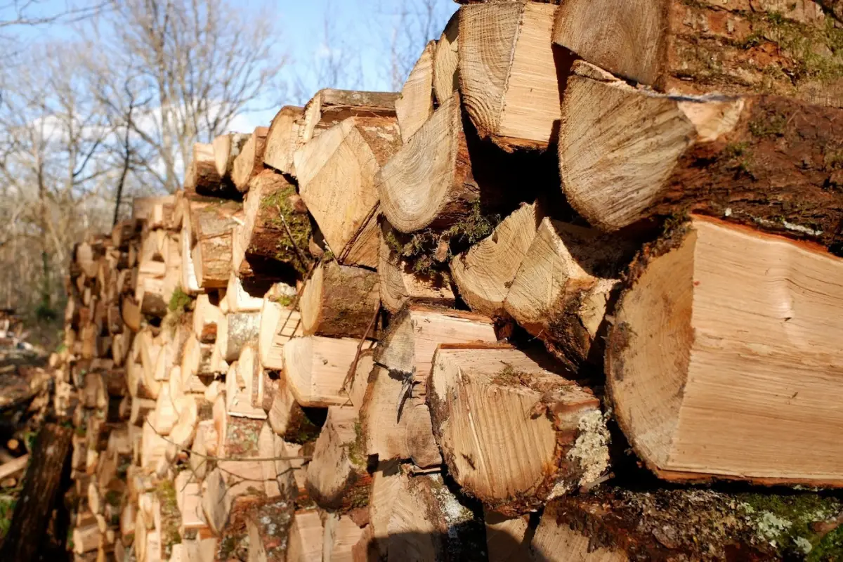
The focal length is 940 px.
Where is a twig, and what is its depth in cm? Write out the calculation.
Location: (359, 350)
Edges: (343, 391), (379, 301)
Span in the image = √((379 − 343)² + (391 − 301)²) = 97 px
True span ≈ 16.6 cm
Distance = focal length × true span ÷ span in the image = 940 × 16.6 ÷ 97 = 160.9 cm
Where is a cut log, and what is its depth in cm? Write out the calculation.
Location: (518, 428)
Edges: (433, 372), (593, 482)
Span in the image = √((593 − 433)² + (482 − 372)²) = 194 px
True span ≈ 24.0 cm
Distance = focal length × true span ÷ span in the image = 940 × 24.0 ÷ 194 = 116.3 cm
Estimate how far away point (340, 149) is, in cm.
158.1
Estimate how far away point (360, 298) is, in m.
1.62
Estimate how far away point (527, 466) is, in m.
1.13
